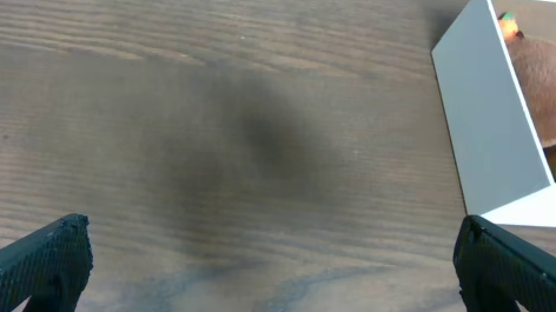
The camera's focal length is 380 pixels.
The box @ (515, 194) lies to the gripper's right.
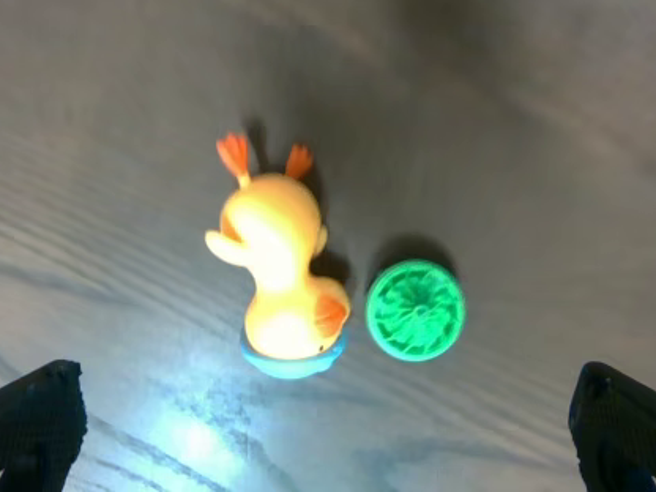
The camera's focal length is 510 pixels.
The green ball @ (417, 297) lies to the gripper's right.
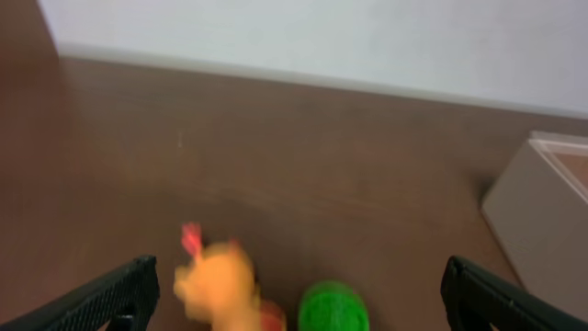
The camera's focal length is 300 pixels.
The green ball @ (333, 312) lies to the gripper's right.
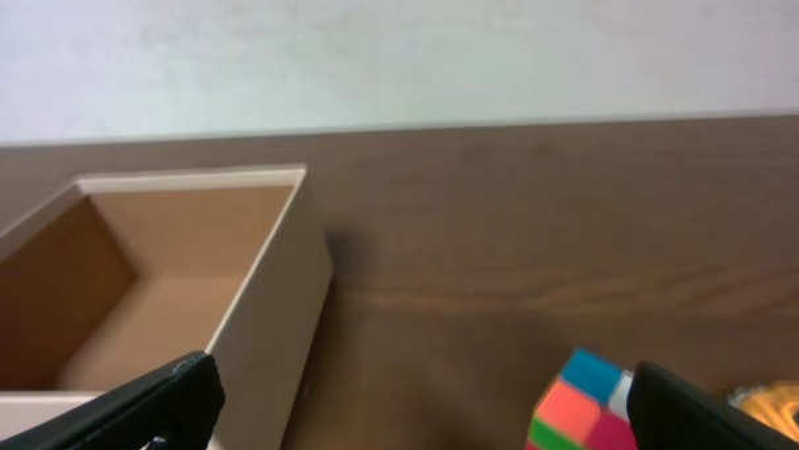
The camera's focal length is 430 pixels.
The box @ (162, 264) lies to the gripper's left.
